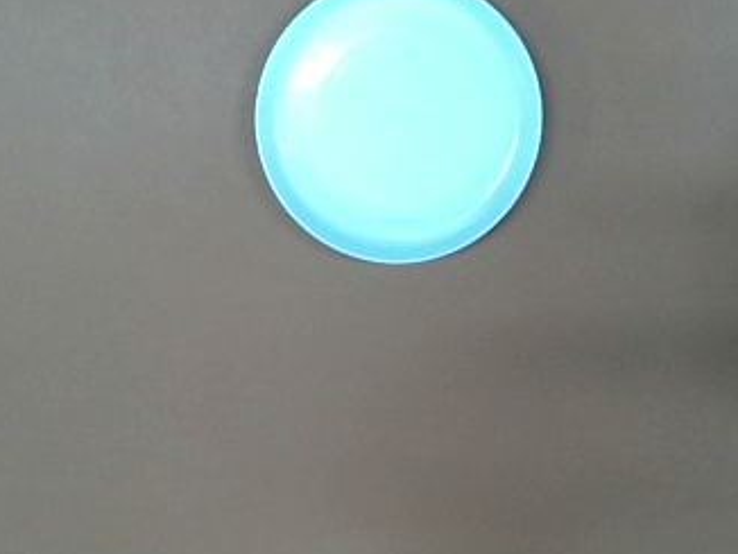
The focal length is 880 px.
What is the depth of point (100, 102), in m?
0.595
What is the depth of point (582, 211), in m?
0.583
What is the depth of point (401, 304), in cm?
60.6
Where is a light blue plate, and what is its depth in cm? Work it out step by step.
Pixel: (401, 116)
Opposite edges: (297, 219), (500, 16)
Apparent span = sqrt((500 - 297)^2 + (219 - 16)^2) = 287 px
Actual span ≈ 18.3 cm
Depth = focal length * actual span / apparent span = 880 * 18.3 / 287 = 56.1 cm
